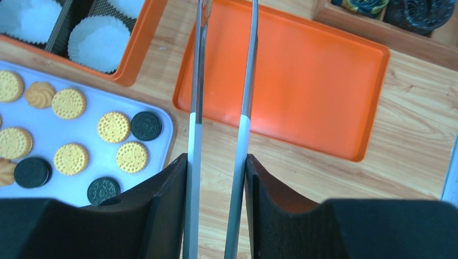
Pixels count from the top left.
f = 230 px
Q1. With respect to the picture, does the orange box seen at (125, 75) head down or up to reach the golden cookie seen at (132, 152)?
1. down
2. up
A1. 1

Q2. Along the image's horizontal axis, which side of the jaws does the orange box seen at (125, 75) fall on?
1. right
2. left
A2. 2

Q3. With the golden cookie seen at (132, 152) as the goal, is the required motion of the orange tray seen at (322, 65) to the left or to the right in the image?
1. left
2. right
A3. 1

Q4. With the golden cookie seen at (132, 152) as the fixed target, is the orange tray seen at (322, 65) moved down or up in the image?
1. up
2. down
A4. 2

